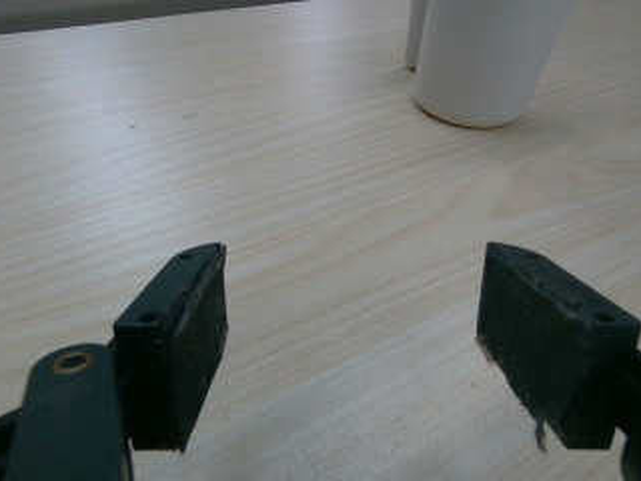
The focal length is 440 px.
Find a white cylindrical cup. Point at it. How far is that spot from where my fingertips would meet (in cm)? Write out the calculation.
Where the fingertips would meet: pixel (355, 269), depth ~ 11.4 cm
White cylindrical cup: pixel (487, 37), depth ~ 21.7 cm
Ahead = object depth - fingertip depth = 21.7 - 11.4 = 10.3 cm
Right of the fingertips ~ 7.5 cm
Down from the fingertips ~ -11.0 cm
Straight-line distance = sqrt(ahead**2 + right**2 + down**2) = sqrt(10.3**2 + 7.5**2 + (-11.0)**2) = 16.8 cm
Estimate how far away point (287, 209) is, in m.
0.199
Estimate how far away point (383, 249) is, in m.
0.180
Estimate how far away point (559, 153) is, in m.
0.244
